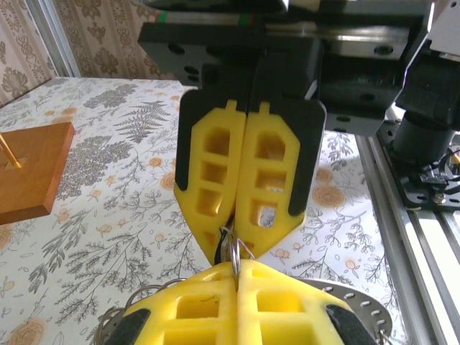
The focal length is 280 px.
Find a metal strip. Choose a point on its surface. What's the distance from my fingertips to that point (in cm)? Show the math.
Where the fingertips would meet: pixel (237, 275), depth ≈ 9.4 cm
Metal strip: pixel (67, 68), depth ≈ 73.7 cm
Ahead = object depth - fingertip depth = 73.7 - 9.4 = 64.3 cm
Right of the fingertips ≈ -43.9 cm
Down from the fingertips ≈ -31.2 cm
Total distance = sqrt(ahead^2 + right^2 + down^2) = sqrt(64.3^2 + (-43.9)^2 + (-31.2)^2) = 83.9 cm
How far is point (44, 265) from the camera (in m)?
0.288
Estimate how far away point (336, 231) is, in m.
0.309
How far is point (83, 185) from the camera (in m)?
0.385
